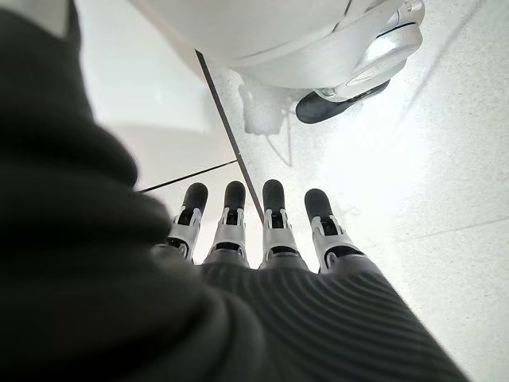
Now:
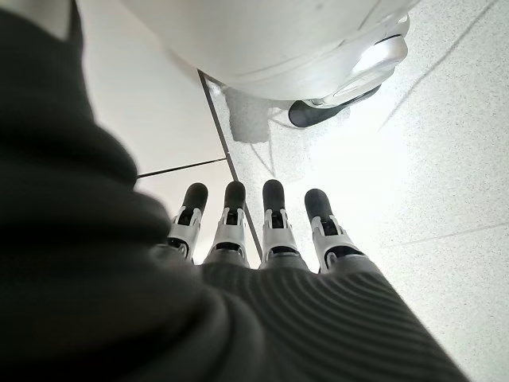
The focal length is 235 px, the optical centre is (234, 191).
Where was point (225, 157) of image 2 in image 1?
[236, 159]
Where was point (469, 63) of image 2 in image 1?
[480, 51]
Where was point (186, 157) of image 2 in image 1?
[198, 163]
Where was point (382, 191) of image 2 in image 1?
[395, 185]
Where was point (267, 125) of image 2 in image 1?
[276, 124]
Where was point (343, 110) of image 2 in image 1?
[352, 105]
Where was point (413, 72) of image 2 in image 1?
[422, 63]
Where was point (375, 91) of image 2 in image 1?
[387, 84]
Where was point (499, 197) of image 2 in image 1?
out of view
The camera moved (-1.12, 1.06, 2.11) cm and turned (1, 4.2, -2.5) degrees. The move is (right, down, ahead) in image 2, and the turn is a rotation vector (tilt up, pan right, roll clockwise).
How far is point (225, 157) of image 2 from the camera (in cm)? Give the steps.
In image 1: (236, 159)
Lens distortion: small
Corrected for the turn = (236, 159) rotated by (-1, -4.2, 2.5) degrees = (220, 163)
Disparity in y = 163 - 157 = 6 px, too small to triangulate
Estimated depth ≈ 53.1 cm
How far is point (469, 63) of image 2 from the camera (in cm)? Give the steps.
In image 1: (480, 51)
Lens distortion: too large to triangulate
Estimated depth ≈ 43.7 cm
